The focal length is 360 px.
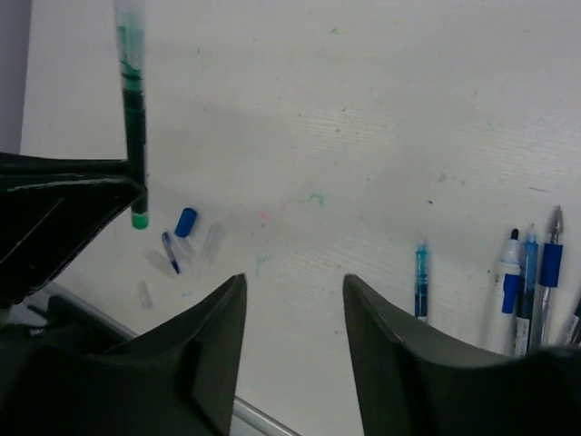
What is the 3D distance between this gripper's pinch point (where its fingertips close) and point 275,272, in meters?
0.204

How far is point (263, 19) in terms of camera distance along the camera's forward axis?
1.126ft

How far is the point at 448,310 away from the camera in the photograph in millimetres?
276

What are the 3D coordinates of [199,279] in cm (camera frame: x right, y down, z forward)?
(-11.0, 6.2, 39.8)

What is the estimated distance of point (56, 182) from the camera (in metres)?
0.166

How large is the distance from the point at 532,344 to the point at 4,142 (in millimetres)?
771

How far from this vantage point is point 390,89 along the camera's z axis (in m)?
0.289

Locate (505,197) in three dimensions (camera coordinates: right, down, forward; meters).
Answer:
(0.149, -0.019, 0.254)

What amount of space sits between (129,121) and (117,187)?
0.120 feet

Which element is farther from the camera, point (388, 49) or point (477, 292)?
point (388, 49)

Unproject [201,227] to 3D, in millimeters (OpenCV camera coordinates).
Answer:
(-105, 4, 392)

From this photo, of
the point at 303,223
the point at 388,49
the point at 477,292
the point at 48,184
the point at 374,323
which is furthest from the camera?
the point at 303,223

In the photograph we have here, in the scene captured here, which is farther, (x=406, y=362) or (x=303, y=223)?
(x=303, y=223)

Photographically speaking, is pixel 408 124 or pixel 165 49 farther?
pixel 165 49

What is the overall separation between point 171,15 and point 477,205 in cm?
38.2

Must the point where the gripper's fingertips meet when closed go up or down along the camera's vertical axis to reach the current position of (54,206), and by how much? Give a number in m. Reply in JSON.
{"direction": "up", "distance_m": 0.026}

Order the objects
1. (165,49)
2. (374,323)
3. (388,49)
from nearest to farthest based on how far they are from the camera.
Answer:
1. (374,323)
2. (388,49)
3. (165,49)

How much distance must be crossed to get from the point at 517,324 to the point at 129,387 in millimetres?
273

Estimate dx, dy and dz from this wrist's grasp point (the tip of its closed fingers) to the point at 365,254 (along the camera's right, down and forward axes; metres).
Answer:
(0.059, 0.009, 0.157)

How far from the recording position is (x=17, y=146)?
60.0 centimetres

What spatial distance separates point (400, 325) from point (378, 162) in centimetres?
22.5

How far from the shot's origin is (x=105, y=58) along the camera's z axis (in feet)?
1.515

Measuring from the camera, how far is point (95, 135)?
0.478 metres

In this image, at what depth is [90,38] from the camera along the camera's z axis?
476 mm

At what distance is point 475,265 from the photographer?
26.5 cm

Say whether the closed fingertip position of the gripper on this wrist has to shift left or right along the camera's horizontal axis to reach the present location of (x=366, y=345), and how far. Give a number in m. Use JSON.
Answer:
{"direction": "right", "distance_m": 0.021}

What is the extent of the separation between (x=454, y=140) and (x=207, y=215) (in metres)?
0.253
